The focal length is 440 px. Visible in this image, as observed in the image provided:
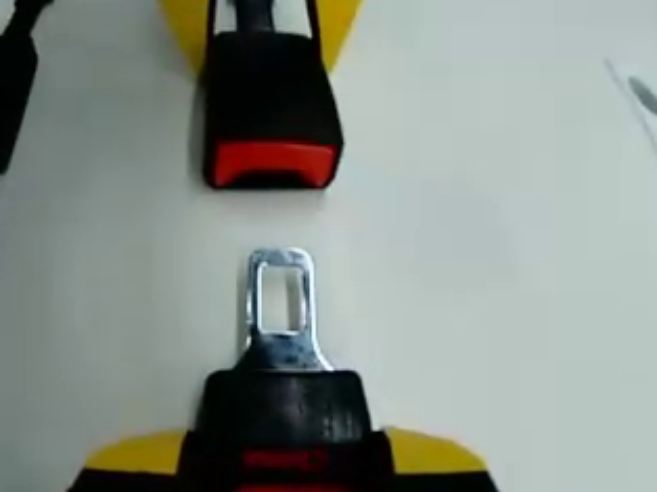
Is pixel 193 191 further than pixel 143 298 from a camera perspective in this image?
Yes

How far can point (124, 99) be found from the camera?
17.4 centimetres

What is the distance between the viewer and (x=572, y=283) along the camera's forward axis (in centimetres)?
18.3

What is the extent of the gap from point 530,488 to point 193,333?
0.141 metres

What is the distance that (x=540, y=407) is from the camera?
0.509 feet

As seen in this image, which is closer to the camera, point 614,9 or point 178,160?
point 178,160

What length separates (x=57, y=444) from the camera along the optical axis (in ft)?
0.372

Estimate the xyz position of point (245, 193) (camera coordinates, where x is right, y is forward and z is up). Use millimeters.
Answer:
(-31, 166, 20)

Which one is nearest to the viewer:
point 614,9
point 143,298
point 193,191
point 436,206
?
point 143,298

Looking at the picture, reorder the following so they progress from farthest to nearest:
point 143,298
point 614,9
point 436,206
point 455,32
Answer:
point 614,9, point 455,32, point 436,206, point 143,298

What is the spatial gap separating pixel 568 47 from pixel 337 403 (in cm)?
31.1

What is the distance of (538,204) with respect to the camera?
198 mm

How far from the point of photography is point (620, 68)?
0.291 metres

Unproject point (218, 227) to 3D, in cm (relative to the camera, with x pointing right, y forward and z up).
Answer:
(-4.0, 15.8, 0.7)

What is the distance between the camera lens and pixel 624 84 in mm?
280

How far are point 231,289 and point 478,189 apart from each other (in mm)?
117

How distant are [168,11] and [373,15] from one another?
13.4 cm

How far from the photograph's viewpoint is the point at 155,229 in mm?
153

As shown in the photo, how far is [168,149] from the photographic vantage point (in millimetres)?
168

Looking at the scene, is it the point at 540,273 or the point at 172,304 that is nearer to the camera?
the point at 172,304

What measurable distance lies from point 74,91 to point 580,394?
0.263 meters

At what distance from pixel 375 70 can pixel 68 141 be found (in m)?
0.151

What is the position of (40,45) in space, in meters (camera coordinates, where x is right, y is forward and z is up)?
(-0.149, 0.180, 0.108)
